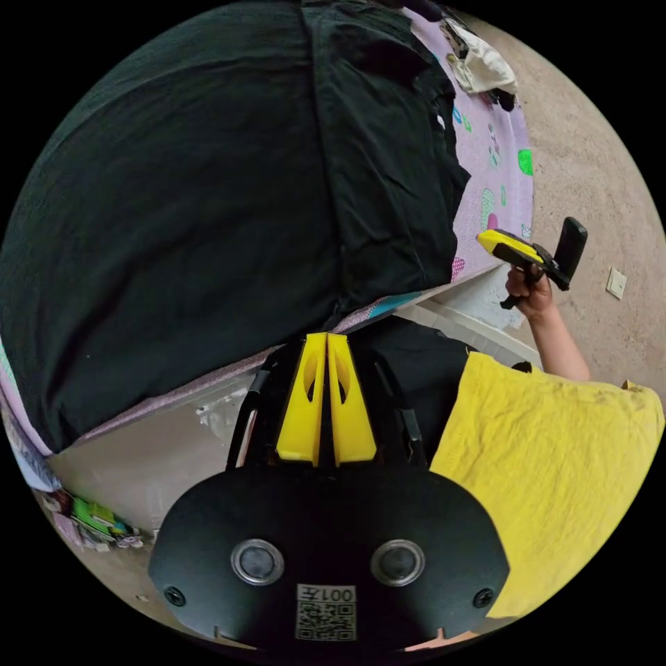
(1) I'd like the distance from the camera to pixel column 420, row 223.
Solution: about 20.6 centimeters
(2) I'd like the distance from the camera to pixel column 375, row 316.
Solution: about 24.7 centimeters
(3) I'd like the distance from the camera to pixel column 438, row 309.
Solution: about 103.1 centimeters
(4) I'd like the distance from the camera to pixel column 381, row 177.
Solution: about 15.8 centimeters
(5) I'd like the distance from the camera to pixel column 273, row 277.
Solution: about 15.3 centimeters
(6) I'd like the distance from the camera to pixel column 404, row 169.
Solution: about 16.6 centimeters
